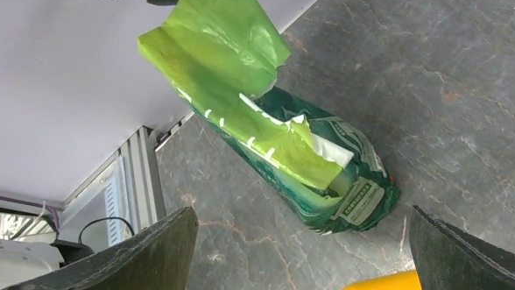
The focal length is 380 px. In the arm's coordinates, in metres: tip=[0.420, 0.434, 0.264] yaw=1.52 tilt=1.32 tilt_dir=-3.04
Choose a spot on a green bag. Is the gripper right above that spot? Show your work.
Green bag: at (216, 48)
Where the gripper would land: (444, 276)
Offset right in the picture ≈ -0.120 m
Offset up in the picture ≈ 0.179 m
Picture right, in the arm's axes = (cos(yaw), sin(yaw)) = (cos(1.52), sin(1.52)) = (0.051, 0.999)
Picture up, in the arm's axes = (-sin(yaw), cos(yaw)) = (-0.999, 0.051)
Move = offset right × picture right + offset up × picture up = -0.120 × (0.051, 0.999) + 0.179 × (-0.999, 0.051) = (-0.185, -0.111) m
New position = tip + move = (0.420, 0.434) + (-0.185, -0.111) = (0.235, 0.323) m
Distance to move = √((-0.185)² + (-0.111)²) = 0.216 m
Lined up (within 0.02 m)? 0.216 ≥ 0.02, so no
